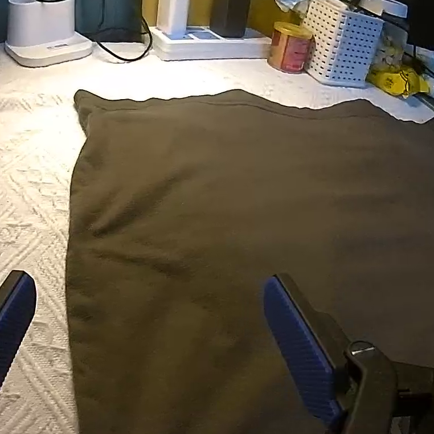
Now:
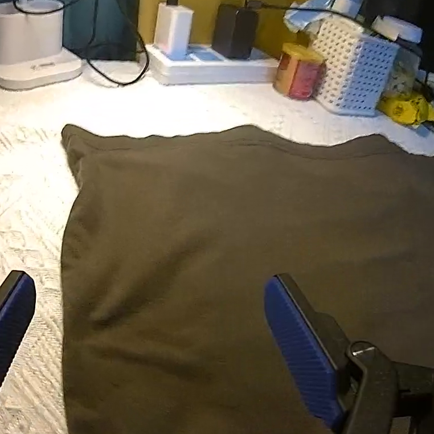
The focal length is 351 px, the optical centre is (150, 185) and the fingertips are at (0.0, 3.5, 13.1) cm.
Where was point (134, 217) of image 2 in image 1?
[132, 156]
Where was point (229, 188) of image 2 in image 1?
[216, 136]
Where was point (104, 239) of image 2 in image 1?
[108, 172]
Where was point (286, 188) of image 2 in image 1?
[270, 139]
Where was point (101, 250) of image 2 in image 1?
[105, 180]
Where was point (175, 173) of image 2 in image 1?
[171, 126]
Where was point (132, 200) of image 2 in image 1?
[131, 144]
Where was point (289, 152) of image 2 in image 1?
[276, 112]
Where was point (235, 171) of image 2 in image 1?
[226, 124]
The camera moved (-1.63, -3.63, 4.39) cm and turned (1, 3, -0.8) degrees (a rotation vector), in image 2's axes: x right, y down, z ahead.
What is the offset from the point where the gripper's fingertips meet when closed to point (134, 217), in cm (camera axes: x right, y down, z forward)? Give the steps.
Match in image 1: (132, 156)
Lens distortion: small
Corrected for the turn = (132, 156) rotated by (-1, -3, 0.8) degrees = (114, 162)
Disparity in y = 162 − 217 = -55 px
Pixels from centre = 162 − 185 = -23 px
Depth = (focal length × move down − pixels from centre × move ahead) ÷ disparity = (351 × (-3.63) − (-23) × 4.39) ÷ (-55) = (-1274.13 − (-100.97)) ÷ (-55) = -1173.16 ÷ (-55) = 21.3 cm
Right of the camera = (x − centre x) × depth ÷ focal length = (134 − 150) × 21.3 ÷ 351 = -1.0 cm
Down from the camera = (y − centre y) × depth ÷ focal length = (217 − 185) × 21.3 ÷ 351 = 1.9 cm
Offset = (right, down, depth) − fingertips = (-1.0, 1.9, 21.3) − (0.0, 3.5, 13.1) = (-1.0, -1.6, 8.2) cm
Between the fingers? no
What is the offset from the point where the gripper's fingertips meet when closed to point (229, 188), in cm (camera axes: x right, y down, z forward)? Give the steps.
Match in image 1: (216, 136)
Lens distortion: small
Corrected for the turn = (216, 136) rotated by (-1, -3, 0.8) degrees = (198, 143)
Disparity in y = 143 − 188 = -45 px
Pixels from centre = 143 − 185 = -42 px
Depth = (focal length × move down − pixels from centre × move ahead) ÷ disparity = (351 × (-3.63) − (-42) × 4.39) ÷ (-45) = (-1274.13 − (-184.38)) ÷ (-45) = -1089.75 ÷ (-45) = 24.2 cm
Right of the camera = (x − centre x) × depth ÷ focal length = (229 − 150) × 24.2 ÷ 351 = 5.4 cm
Down from the camera = (y − centre y) × depth ÷ focal length = (188 − 185) × 24.2 ÷ 351 = 0.2 cm
Offset = (right, down, depth) − fingertips = (5.4, 0.2, 24.2) − (0.0, 3.5, 13.1) = (5.4, -3.3, 11.1) cm
Between the fingers? no
